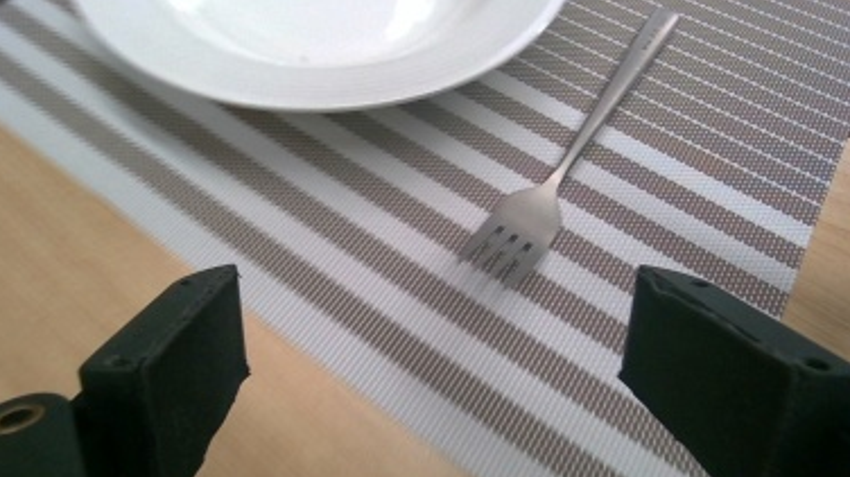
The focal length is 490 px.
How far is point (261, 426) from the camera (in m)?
0.15
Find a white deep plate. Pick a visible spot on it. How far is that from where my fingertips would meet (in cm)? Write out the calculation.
Where the fingertips would meet: at (428, 301), depth ≈ 11.2 cm
White deep plate: at (306, 53), depth ≈ 21.5 cm
Forward = object depth - fingertip depth = 21.5 - 11.2 = 10.3 cm
Right of the fingertips ≈ -4.5 cm
Down from the fingertips ≈ -10.2 cm
Distance = √(forward² + right² + down²) = √(10.3² + (-4.5)² + (-10.2)²) = 15.2 cm
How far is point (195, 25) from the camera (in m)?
0.21
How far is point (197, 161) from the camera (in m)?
0.20
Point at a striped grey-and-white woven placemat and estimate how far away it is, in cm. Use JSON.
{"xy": [340, 202], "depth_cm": 18.9}
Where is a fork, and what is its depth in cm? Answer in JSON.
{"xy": [509, 245], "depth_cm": 18.1}
